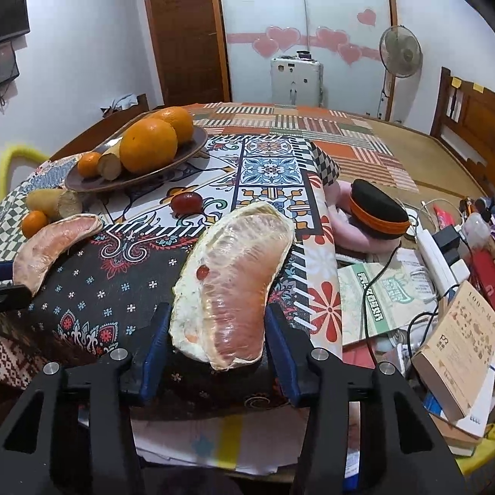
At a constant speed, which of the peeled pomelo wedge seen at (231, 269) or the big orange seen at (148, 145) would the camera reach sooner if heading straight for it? the peeled pomelo wedge
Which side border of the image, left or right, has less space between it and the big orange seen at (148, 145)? left
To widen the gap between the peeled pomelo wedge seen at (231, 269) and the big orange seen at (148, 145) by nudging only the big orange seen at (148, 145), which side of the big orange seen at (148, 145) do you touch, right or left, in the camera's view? right
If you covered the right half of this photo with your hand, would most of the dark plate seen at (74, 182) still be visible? yes
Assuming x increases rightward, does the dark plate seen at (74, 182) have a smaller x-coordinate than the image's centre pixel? yes
